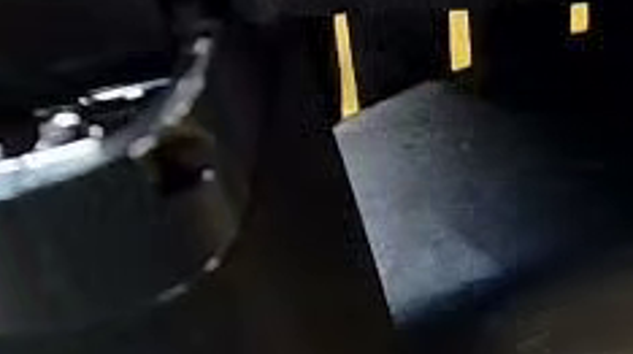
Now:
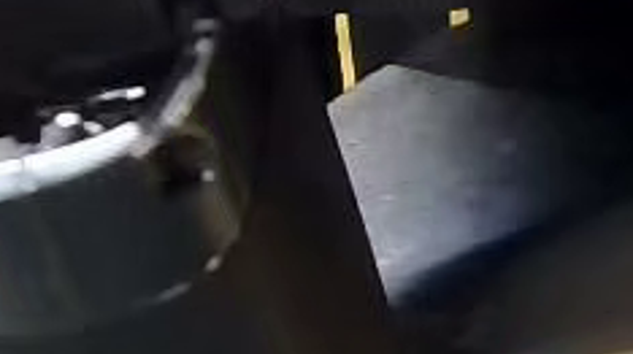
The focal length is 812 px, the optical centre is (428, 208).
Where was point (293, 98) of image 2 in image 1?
on the gripper
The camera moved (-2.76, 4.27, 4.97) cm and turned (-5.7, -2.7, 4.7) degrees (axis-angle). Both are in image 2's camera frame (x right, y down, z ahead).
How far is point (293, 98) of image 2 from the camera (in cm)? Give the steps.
Match in image 1: it moves with the camera, so can't triangulate
Estimated depth ~ 6.4 cm
